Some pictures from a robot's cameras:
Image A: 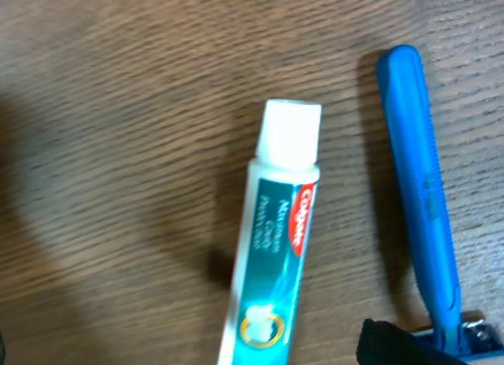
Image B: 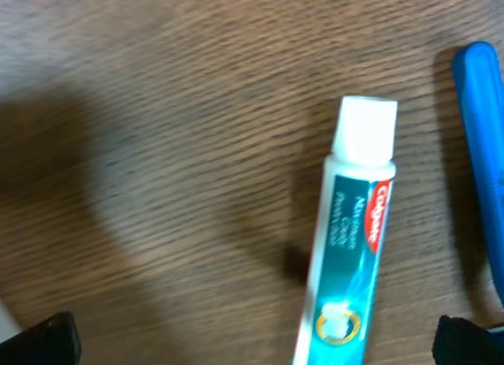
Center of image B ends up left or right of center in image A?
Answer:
Left.
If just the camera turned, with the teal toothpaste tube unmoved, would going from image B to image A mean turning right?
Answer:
Yes.
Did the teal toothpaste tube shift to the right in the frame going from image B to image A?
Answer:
No.
